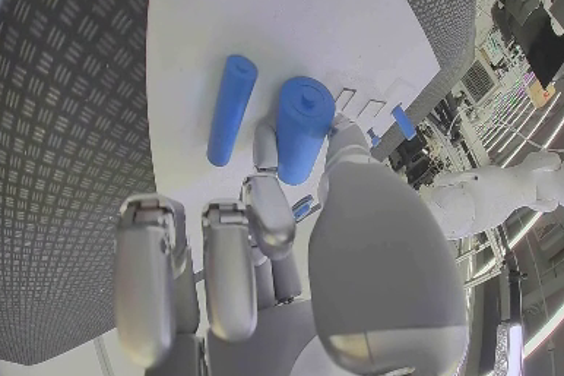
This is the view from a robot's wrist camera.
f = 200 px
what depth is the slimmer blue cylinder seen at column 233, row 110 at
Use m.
0.09 metres
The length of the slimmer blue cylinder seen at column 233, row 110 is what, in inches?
2 inches
